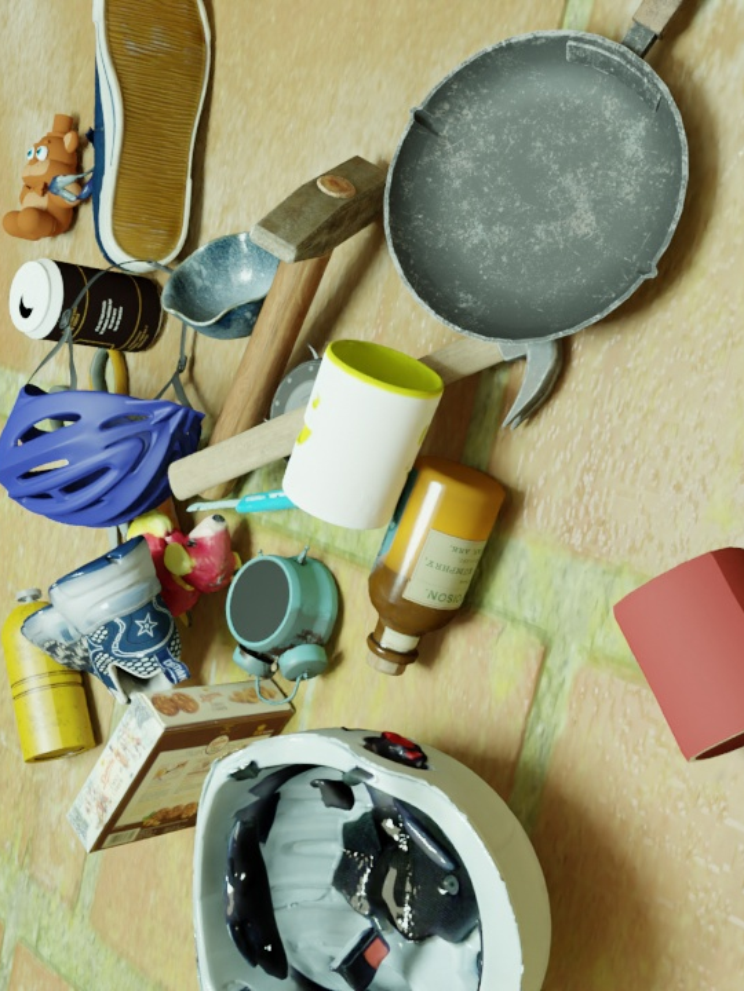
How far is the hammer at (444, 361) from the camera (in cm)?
92.2
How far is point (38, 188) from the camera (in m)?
1.232
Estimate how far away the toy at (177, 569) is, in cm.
109.7
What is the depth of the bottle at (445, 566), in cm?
89.4
